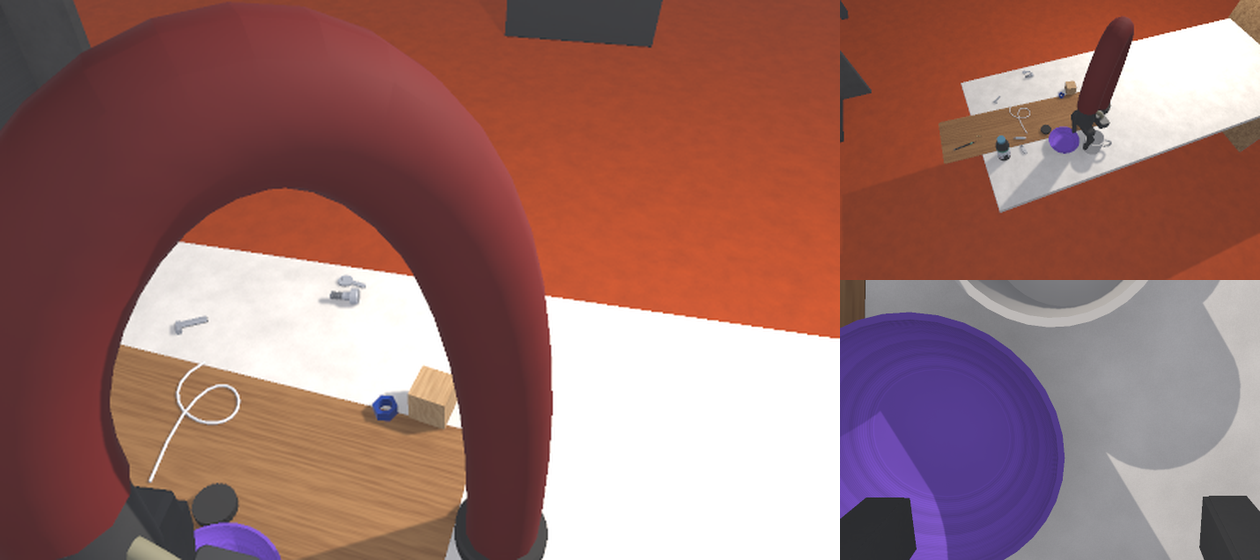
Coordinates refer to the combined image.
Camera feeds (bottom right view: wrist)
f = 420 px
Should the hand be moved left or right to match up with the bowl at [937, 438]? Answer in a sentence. To center on the bowl at [937, 438], the arm must translate left.
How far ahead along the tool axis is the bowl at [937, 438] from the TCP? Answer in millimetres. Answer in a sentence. Ignoring sideways offset, the bowl at [937, 438] is ahead of the fingertips along the gripper's axis by 113 millimetres.
